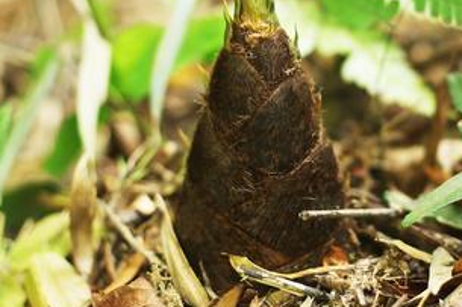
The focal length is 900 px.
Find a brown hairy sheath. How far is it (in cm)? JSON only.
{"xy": [258, 151], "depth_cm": 38.4}
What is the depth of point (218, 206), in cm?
39.9
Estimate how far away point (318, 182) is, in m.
0.402
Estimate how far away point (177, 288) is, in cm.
40.9
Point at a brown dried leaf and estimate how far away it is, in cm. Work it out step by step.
Location: (84, 217)
Endpoints: (84, 158), (84, 277)
Size in the image = 277 - 158 = 119 px
True size ≈ 6.0 cm
Distance from the camera = focal length * true size / size in the image = 900 * 6.0 / 119 = 45.4 cm
